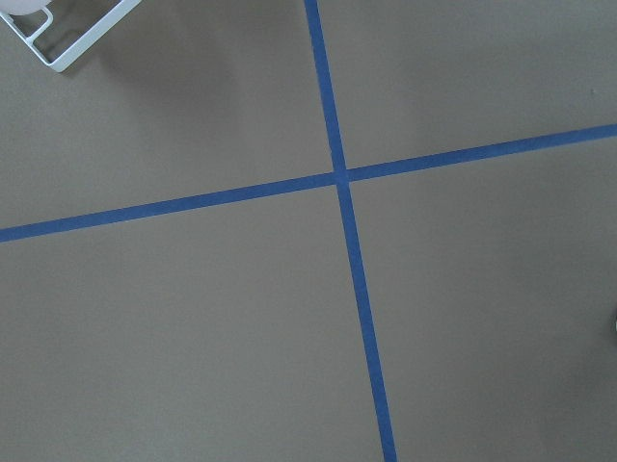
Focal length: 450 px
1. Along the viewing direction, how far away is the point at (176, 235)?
Depth: 35.0 centimetres.
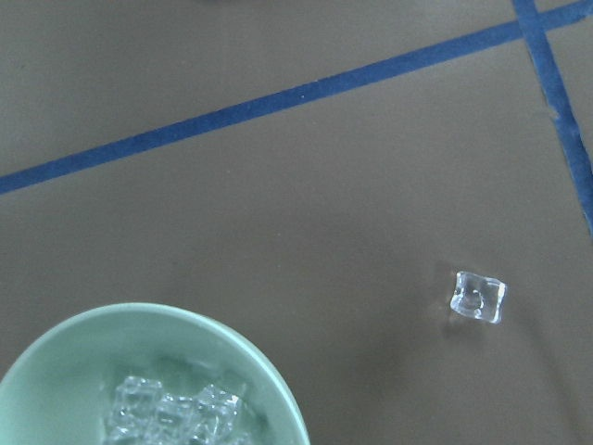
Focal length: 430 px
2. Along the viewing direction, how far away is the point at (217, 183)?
Depth: 22.4 centimetres.
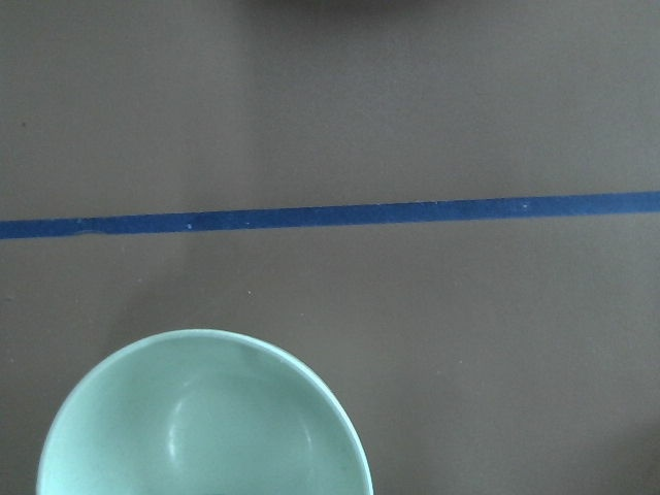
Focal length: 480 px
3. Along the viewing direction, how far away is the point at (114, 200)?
Depth: 25.1 centimetres.
